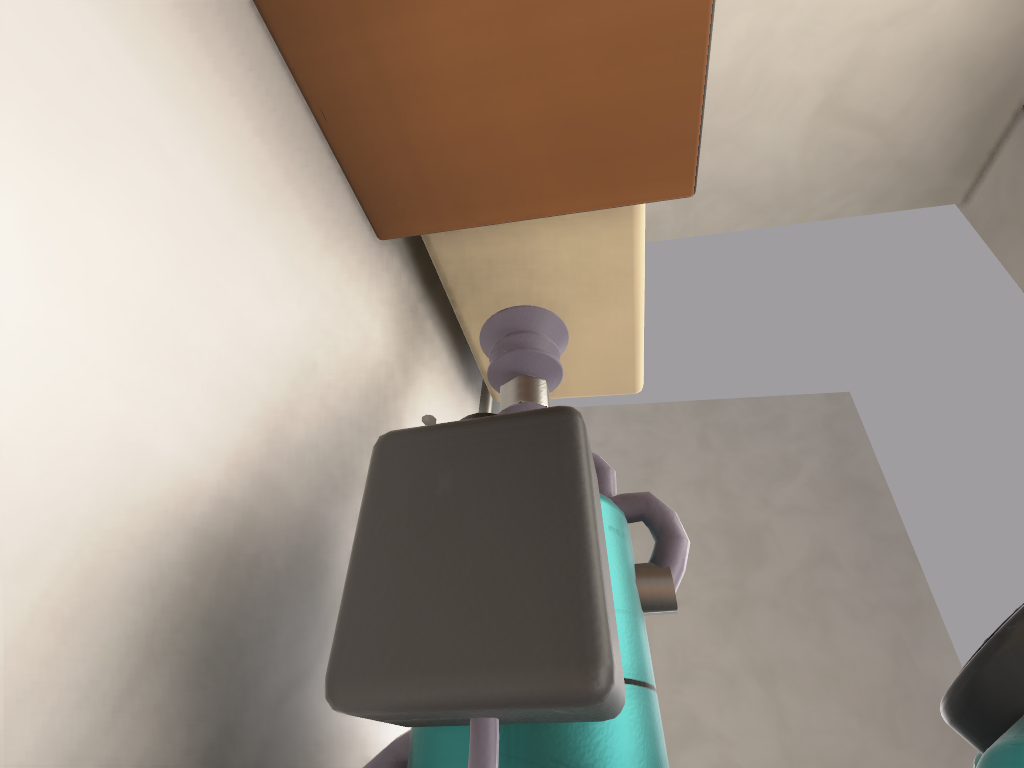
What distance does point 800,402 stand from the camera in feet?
14.635

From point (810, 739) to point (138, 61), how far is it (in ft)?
14.146

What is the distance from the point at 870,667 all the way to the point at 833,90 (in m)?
3.577

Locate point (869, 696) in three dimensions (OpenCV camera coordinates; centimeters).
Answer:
(234.8, 205.3, 316.8)

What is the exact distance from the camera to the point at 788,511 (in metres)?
3.934

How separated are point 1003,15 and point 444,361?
335.9 cm

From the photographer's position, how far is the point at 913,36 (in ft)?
7.279

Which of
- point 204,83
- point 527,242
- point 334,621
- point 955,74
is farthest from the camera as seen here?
point 955,74

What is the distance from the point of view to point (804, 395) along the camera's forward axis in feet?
14.740

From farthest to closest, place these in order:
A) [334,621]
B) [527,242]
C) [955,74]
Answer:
[955,74] > [527,242] > [334,621]

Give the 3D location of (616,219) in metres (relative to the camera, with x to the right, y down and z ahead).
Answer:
(0.029, -0.046, 0.134)

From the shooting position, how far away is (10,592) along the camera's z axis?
5.0 cm

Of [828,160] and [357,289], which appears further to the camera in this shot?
[828,160]

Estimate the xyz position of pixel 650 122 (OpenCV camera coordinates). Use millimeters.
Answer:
(30, -57, 104)

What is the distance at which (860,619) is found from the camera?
3417 mm

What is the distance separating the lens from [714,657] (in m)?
3.468

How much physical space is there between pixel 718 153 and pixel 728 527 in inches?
111.73

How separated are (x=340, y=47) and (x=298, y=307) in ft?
0.173

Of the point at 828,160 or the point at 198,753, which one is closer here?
the point at 198,753

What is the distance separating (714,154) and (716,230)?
53.5cm

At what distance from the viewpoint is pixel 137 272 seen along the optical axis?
66 millimetres

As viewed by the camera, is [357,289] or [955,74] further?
[955,74]

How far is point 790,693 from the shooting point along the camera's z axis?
10.700 feet
